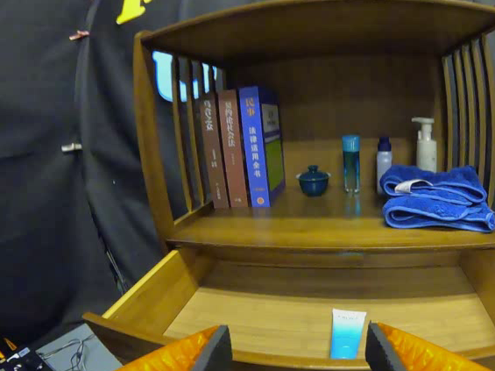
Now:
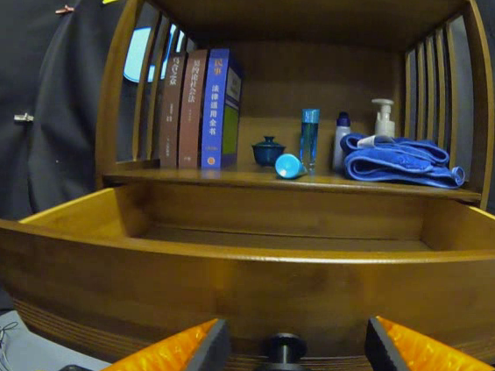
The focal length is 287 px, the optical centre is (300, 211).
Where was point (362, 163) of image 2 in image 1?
[399, 212]
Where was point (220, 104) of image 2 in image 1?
[260, 145]
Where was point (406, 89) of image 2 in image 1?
[447, 98]
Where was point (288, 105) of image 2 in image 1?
[329, 126]
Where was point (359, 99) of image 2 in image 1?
[401, 109]
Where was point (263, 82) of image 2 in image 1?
[300, 105]
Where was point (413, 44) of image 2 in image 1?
[450, 50]
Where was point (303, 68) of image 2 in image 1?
[339, 86]
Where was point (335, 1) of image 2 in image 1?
[357, 23]
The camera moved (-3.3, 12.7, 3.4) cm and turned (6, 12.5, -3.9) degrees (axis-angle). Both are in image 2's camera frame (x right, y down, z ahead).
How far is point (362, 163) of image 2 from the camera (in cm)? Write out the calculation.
Same point in image 1: (399, 212)
Lens distortion: too large to triangulate
Estimated depth ≈ 40.0 cm
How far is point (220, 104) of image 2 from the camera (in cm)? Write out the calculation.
Same point in image 1: (260, 145)
Lens distortion: too large to triangulate
Estimated depth ≈ 47.6 cm
